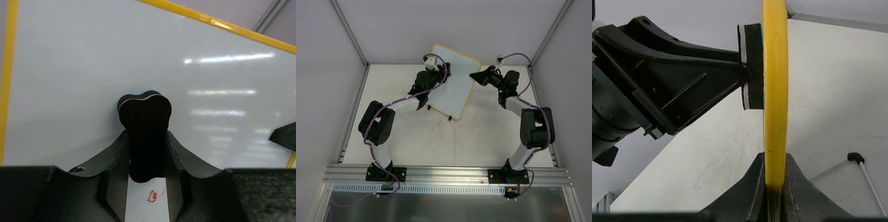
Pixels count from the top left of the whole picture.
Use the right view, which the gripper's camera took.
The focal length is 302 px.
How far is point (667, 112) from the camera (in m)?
0.244
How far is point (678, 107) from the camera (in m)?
0.250
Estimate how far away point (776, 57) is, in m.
0.080
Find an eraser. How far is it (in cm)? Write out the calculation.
Pixel: (751, 66)
Opposite edges: (749, 24), (754, 109)
Apparent size = sqrt((754 - 749)^2 + (109 - 24)^2) = 85 px
Actual size ≈ 7.0 cm
Depth = focal length * actual size / apparent size = 302 * 7.0 / 85 = 24.9 cm
